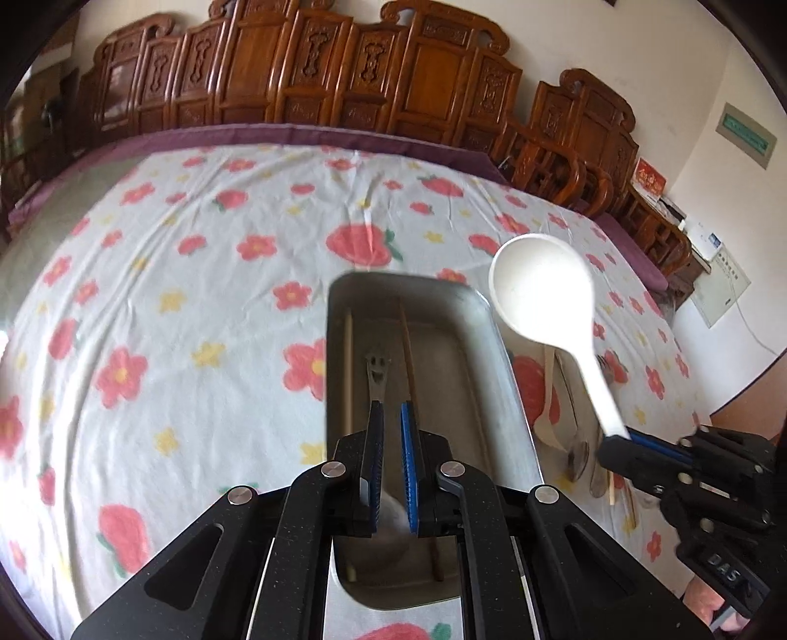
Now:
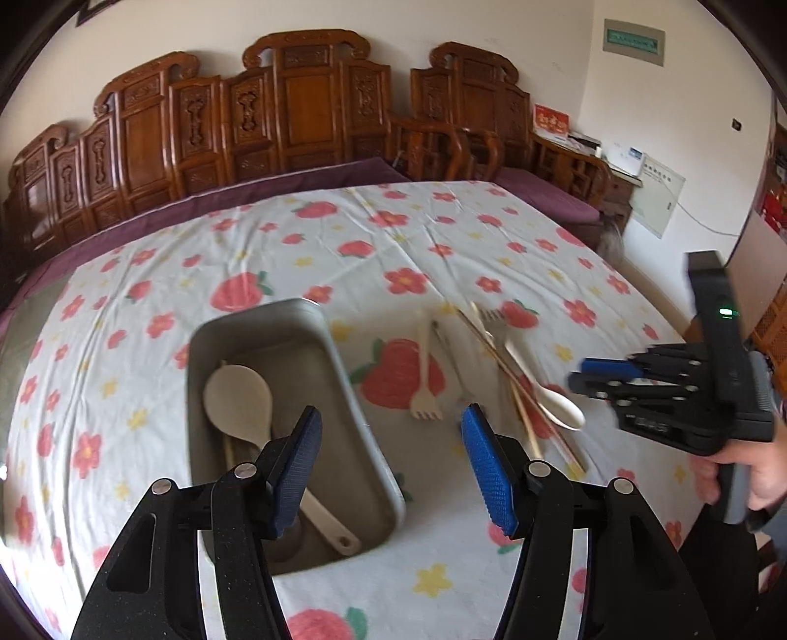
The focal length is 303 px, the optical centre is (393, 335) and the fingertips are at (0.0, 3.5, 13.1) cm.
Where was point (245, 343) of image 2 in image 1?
[374, 308]
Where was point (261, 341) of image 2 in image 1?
[394, 312]
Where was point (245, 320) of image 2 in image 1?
[398, 285]
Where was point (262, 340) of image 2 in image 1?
[396, 311]
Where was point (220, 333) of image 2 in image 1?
[360, 288]
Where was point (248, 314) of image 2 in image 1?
[399, 280]
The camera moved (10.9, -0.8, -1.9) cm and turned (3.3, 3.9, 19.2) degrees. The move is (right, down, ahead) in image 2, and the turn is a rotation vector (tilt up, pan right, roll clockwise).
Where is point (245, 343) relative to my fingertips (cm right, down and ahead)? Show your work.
Same point in image 1: (374, 308)
Lens distortion: too large to triangulate
Depth ≈ 26.5 cm
Right of the camera ≈ -14.1 cm
Down from the camera ≈ 0.8 cm
Offset = (right, down, depth) - fingertips = (-14.1, 0.8, 26.5) - (0.0, 3.5, 13.1) = (-14.1, -2.7, 13.4) cm
If I closed now, would that point be between the fingertips? no
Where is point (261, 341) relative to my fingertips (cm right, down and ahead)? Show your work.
Same point in image 1: (394, 312)
Lens distortion: too large to triangulate
Depth ≈ 27.2 cm
Right of the camera ≈ -12.6 cm
Down from the camera ≈ 0.6 cm
Offset = (right, down, depth) - fingertips = (-12.6, 0.6, 27.2) - (0.0, 3.5, 13.1) = (-12.6, -2.9, 14.1) cm
If I closed now, would that point be between the fingertips? no
